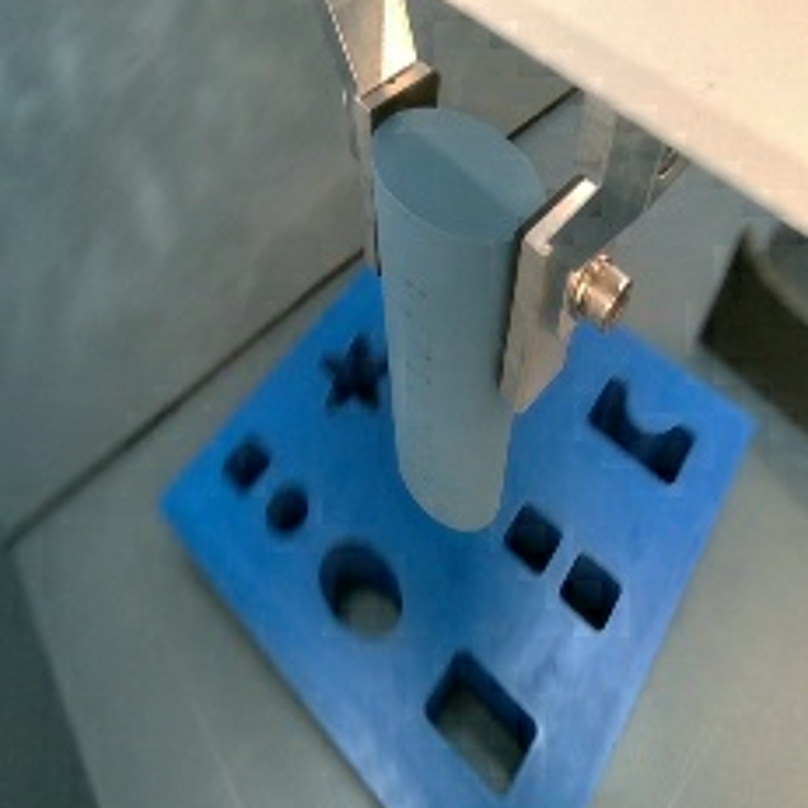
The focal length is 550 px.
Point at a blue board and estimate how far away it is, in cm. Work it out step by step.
Position in the image: (512, 662)
Edge pixels: (203, 448), (656, 652)
Apparent span = √((656 - 203)² + (652 - 448)²) = 497 px
True span ≈ 24.1 cm
Distance = focal length × true span / apparent span = 550 × 24.1 / 497 = 26.7 cm
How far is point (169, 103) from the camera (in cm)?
35.6
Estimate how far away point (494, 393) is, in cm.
14.3
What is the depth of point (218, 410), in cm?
37.2
